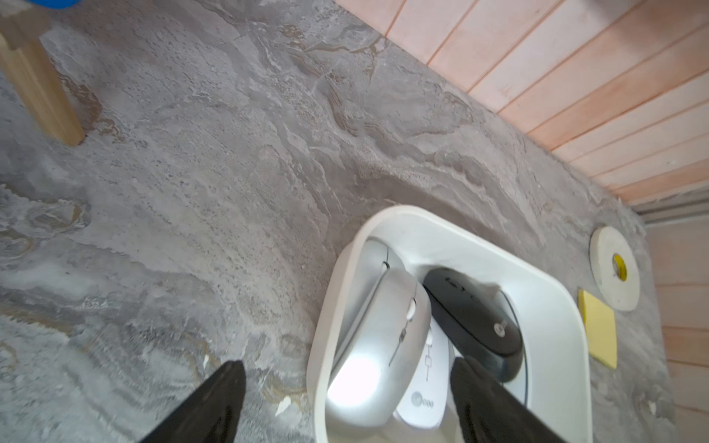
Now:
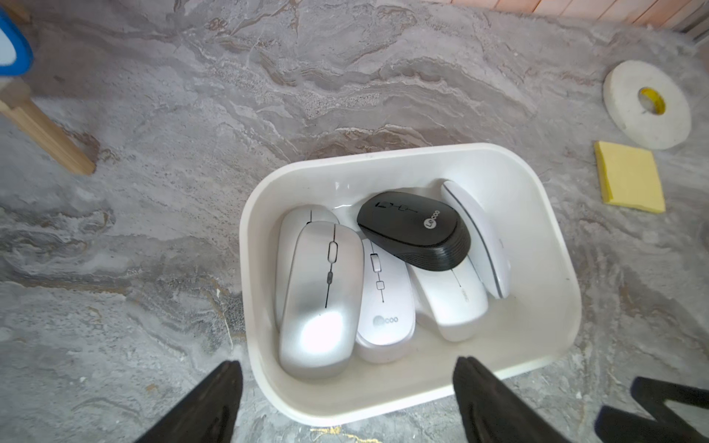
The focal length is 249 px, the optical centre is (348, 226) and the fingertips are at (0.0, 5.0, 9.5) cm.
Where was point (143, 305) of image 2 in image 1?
[92, 357]
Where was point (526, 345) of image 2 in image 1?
out of view
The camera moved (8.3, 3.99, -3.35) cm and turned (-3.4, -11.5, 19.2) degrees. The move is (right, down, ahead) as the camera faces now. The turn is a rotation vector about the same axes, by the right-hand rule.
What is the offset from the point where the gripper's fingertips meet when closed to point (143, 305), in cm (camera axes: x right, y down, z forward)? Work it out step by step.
Match in image 1: (92, 357)
Lens distortion: small
Without the rotation = (92, 357) rotated by (3.4, 11.5, -19.2) degrees = (226, 378)
Parallax in x = 226 - 143 = 83 px
Pixels from centre = 226 - 348 = -122 px
Depth = (focal length * move right - pixels from centre * move ahead) / parallax = (249 * 8.3 - (-122) * (-3.35)) / 83 = (2066.7 - 408.7) / 83 = 1658 / 83 = 20.0 cm
Right of the camera ~ -16.5 cm
Down from the camera ~ 6.0 cm
From the fingertips = (right, down, depth) - fingertips = (-16.5, 6.0, 20.0) - (0.0, 5.0, 9.5) = (-16.5, 1.0, 10.5) cm
Between the fingers? no
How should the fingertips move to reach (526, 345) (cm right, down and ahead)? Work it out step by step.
Match in image 1: out of view, so can't triangulate
Depth ~ 18.7 cm
Right of the camera ~ 13.5 cm
Down from the camera ~ 8.4 cm
From the fingertips = (right, down, depth) - fingertips = (13.5, 8.4, 18.7) - (0.0, 5.0, 9.5) = (13.5, 3.4, 9.2) cm
Between the fingers? no
